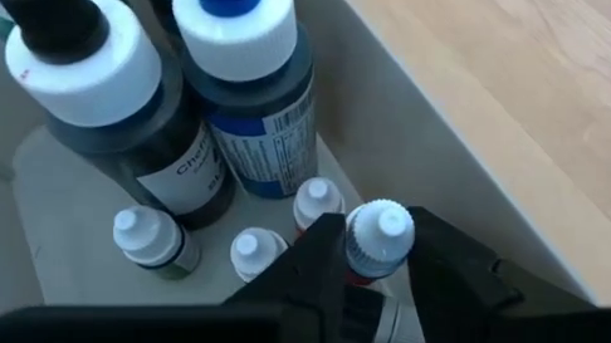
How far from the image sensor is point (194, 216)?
15.3 cm

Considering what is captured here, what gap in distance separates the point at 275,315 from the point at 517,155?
0.567 ft

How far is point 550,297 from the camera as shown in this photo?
0.194ft

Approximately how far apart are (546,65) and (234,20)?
6.93 inches

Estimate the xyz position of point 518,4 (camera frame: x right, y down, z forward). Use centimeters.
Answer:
(11.7, -9.2, 21.1)

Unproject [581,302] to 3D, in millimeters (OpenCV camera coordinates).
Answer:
(41, 20, 59)

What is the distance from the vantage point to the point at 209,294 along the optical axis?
0.157m

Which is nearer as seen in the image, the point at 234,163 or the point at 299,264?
the point at 299,264

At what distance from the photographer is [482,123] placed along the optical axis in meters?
0.183

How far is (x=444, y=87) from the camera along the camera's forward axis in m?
0.191

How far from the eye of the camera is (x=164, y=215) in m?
0.136

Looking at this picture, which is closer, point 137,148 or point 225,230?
point 137,148

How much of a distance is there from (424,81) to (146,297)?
15.1 cm

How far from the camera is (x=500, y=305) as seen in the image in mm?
58

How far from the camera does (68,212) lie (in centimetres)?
16.8

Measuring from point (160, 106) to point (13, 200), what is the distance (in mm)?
108

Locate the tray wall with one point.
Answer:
(397,140)

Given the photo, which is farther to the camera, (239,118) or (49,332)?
(239,118)
